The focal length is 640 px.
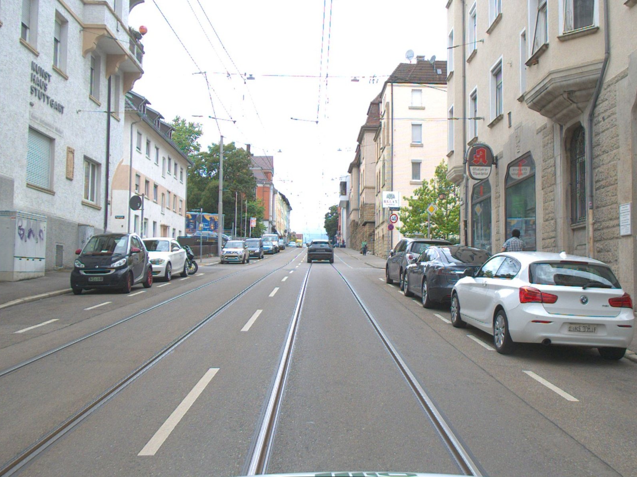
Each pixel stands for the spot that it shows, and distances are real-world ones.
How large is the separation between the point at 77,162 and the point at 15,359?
55.4 ft

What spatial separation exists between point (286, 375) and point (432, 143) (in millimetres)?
52019

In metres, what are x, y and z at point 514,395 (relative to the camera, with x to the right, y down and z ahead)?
(2.02, 1.54, 6.58)

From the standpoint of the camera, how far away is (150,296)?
16061 mm

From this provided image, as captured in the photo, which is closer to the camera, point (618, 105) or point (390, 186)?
point (618, 105)

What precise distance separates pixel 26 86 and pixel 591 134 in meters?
16.0

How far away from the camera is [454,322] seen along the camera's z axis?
1213cm

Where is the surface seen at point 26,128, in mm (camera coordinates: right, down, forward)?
(-8768, -3171, 19521)

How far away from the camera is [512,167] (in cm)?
2176

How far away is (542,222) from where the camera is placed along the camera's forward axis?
17590 mm

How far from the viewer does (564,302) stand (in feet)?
27.7

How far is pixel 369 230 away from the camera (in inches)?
3039

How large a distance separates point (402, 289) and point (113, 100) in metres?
16.0

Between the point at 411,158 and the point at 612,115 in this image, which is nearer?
the point at 612,115

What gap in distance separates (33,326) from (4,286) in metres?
6.75

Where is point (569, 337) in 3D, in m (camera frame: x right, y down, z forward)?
(3.29, 1.24, 8.35)

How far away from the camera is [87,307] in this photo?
13706mm

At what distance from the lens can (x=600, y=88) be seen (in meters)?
13.9

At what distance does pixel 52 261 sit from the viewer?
21404 millimetres

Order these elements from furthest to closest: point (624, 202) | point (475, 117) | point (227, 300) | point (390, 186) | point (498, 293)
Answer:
1. point (390, 186)
2. point (475, 117)
3. point (227, 300)
4. point (624, 202)
5. point (498, 293)

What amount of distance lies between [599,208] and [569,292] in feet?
21.0

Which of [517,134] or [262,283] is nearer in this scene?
[517,134]

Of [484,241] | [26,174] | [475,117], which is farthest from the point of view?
[484,241]
